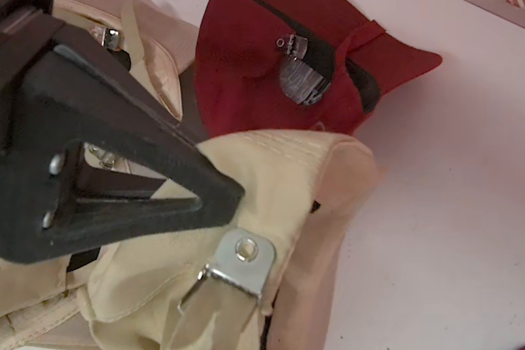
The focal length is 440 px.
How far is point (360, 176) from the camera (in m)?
0.17
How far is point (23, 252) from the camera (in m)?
0.15
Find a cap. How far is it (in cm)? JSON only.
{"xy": [298, 65], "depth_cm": 44.3}
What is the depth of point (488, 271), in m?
0.35
